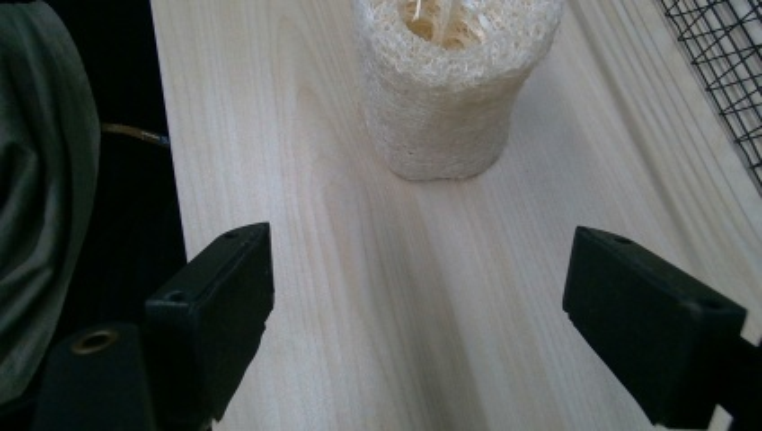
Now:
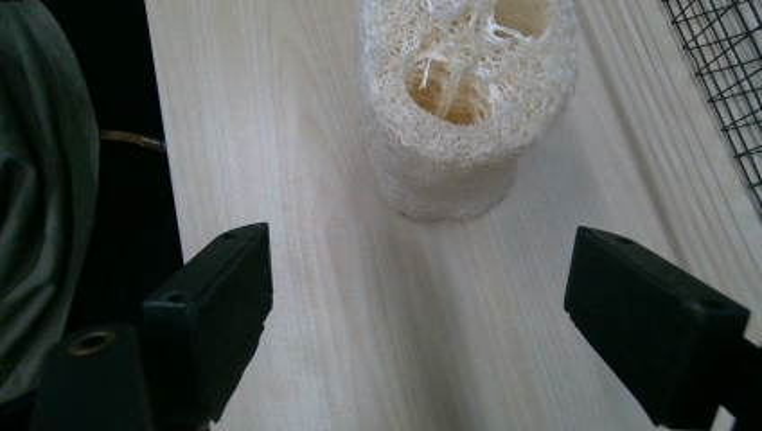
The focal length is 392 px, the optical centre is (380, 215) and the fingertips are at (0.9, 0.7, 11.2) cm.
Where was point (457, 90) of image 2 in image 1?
[448, 25]
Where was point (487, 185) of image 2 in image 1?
[481, 130]
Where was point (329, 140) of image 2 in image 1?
[327, 109]
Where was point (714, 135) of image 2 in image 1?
[699, 95]
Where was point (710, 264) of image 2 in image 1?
[703, 219]
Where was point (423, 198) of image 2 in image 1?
[418, 149]
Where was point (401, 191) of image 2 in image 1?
[397, 143]
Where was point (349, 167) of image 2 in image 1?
[346, 133]
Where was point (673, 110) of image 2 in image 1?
[658, 73]
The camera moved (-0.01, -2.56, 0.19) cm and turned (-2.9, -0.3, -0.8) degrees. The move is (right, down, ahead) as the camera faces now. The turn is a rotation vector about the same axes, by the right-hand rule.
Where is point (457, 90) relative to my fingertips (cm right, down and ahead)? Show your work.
In image 1: (448, 25)
Lens distortion: small
Corrected for the turn = (448, 25) rotated by (2.9, 0.3, 0.8) degrees = (455, 1)
Shift in y = 1 - 90 = -89 px
Pixels from centre = 1 - 215 = -214 px
Depth = (focal length · move down - pixels from centre · move ahead) / shift = (392 · (-2.56) - (-214) · 0.19) / (-89) = (-1003.52 - (-40.66)) / (-89) = -962.86 / (-89) = 10.8 cm
Right of the camera = (x - centre x) · depth / focal length = (457 - 380) · 10.8 / 392 = 2.1 cm
Down from the camera = (y - centre y) · depth / focal length = (90 - 215) · 10.8 / 392 = -3.4 cm
Offset = (right, down, depth) - fingertips = (2.1, -3.4, 10.8) - (0.9, 0.7, 11.2) = (1.2, -4.1, -0.4) cm
Between the fingers? no
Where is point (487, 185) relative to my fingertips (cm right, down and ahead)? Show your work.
In image 1: (481, 130)
Lens distortion: small
Corrected for the turn = (481, 130) rotated by (2.9, 0.3, 0.8) degrees = (486, 110)
Shift in y = 110 - 185 = -75 px
Pixels from centre = 110 - 215 = -105 px
Depth = (focal length · move down - pixels from centre · move ahead) / shift = (392 · (-2.56) - (-105) · 0.19) / (-75) = (-1003.52 - (-19.95)) / (-75) = -983.57 / (-75) = 13.1 cm
Right of the camera = (x - centre x) · depth / focal length = (487 - 380) · 13.1 / 392 = 3.6 cm
Down from the camera = (y - centre y) · depth / focal length = (185 - 215) · 13.1 / 392 = -1.0 cm
Offset = (right, down, depth) - fingertips = (3.6, -1.0, 13.1) - (0.9, 0.7, 11.2) = (2.7, -1.7, 1.9) cm
Between the fingers? no
